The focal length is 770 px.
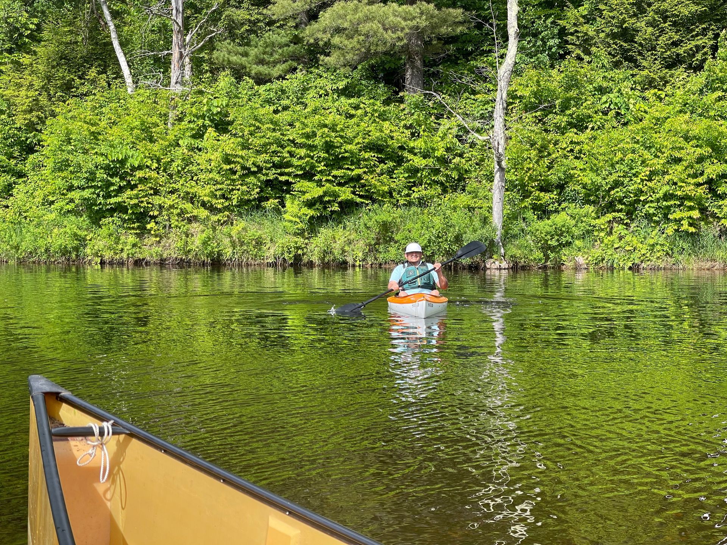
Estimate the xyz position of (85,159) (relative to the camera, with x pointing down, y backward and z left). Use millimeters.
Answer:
(-4502, -30594, 11040)

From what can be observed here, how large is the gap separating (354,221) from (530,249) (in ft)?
21.5

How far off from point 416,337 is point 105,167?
2240cm

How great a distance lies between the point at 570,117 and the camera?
1225 inches

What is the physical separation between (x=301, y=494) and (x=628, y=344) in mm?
7176

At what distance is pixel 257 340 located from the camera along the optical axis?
11422mm

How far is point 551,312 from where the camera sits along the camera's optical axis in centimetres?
1455

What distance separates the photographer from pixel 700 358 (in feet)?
32.1

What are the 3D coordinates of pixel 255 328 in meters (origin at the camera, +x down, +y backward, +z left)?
(0.92, -12.66, 1.77)

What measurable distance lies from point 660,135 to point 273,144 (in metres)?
14.5

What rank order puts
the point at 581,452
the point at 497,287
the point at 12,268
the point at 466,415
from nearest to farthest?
the point at 581,452
the point at 466,415
the point at 497,287
the point at 12,268

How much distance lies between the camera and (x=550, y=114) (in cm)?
3145

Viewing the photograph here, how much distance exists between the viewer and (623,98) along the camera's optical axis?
3100 centimetres

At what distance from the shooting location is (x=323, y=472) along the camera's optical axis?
5.60m

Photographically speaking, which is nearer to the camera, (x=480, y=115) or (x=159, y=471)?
(x=159, y=471)

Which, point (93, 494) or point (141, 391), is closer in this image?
point (93, 494)

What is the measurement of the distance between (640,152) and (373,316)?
16.9m

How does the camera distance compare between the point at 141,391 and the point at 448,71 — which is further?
the point at 448,71

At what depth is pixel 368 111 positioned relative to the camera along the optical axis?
1232 inches

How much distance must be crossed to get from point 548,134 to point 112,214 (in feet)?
58.4

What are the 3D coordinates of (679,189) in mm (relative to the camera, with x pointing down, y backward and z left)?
(-2845, -26500, -10852)

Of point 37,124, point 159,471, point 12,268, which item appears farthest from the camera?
point 37,124

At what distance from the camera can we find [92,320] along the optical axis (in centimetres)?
1328
